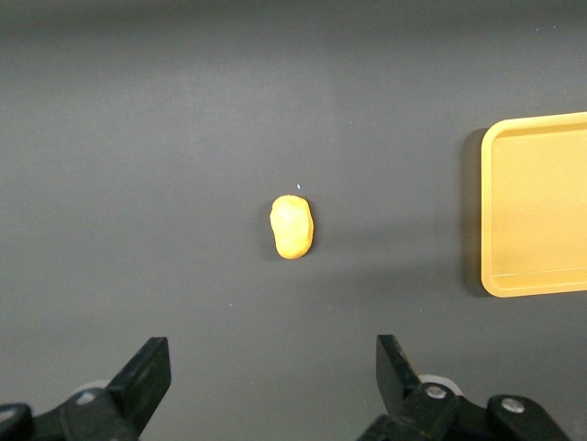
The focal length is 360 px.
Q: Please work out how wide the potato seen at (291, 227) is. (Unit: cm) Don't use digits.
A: six centimetres
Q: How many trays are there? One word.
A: One
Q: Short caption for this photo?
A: Yellow lump and tray on grey surface
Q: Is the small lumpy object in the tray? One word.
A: No
